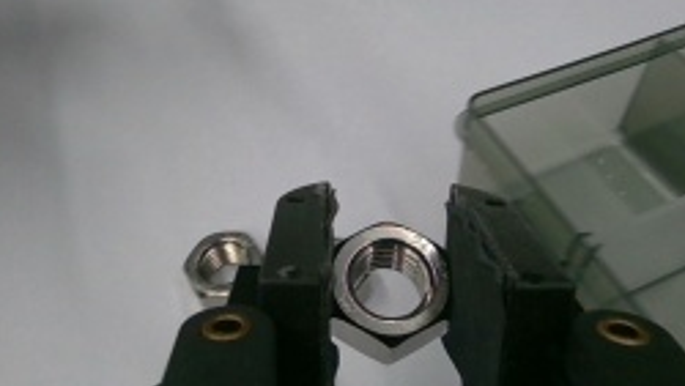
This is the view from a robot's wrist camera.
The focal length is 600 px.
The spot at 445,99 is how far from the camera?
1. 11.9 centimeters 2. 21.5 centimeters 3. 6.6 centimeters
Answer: 2. 21.5 centimeters
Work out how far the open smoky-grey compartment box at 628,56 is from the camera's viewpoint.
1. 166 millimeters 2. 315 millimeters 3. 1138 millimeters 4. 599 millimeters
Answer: 1. 166 millimeters
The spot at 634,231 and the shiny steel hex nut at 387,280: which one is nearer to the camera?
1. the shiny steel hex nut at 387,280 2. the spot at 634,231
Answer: 1. the shiny steel hex nut at 387,280
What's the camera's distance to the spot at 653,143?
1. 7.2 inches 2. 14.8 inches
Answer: 1. 7.2 inches
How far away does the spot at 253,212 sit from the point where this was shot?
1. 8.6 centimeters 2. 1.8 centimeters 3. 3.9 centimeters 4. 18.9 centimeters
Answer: 4. 18.9 centimeters
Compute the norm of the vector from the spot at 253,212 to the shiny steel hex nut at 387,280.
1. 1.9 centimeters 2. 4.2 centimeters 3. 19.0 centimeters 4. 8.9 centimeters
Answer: 4. 8.9 centimeters
